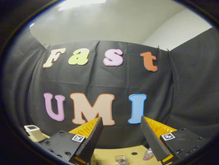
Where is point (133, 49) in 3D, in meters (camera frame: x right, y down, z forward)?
(0.258, -0.437, 0.817)

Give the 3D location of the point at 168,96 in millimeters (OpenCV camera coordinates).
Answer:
(623, 166, 656)

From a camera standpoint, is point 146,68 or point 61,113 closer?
point 61,113

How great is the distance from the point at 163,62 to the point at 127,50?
0.48 meters

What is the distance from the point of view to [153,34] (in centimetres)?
139.0

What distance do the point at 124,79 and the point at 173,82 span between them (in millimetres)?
603

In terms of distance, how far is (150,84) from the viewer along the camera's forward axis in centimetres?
68.4

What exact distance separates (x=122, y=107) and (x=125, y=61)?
0.50 metres

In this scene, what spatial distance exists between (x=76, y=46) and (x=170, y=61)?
3.992ft

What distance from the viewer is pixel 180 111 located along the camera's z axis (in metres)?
0.49

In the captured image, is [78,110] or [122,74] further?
[122,74]

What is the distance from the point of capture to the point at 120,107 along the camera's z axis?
0.60m

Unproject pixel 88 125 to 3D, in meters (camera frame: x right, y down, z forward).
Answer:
(-0.037, 0.076, 0.107)

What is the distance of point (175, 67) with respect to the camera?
705 mm

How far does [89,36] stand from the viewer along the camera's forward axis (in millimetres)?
1770

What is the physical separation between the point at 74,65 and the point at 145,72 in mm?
706

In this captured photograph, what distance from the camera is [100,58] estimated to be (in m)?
0.76

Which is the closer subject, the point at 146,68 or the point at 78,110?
the point at 78,110

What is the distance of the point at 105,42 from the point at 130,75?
55.1 centimetres

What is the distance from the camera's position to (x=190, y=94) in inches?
17.07

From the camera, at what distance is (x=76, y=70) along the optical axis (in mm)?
697
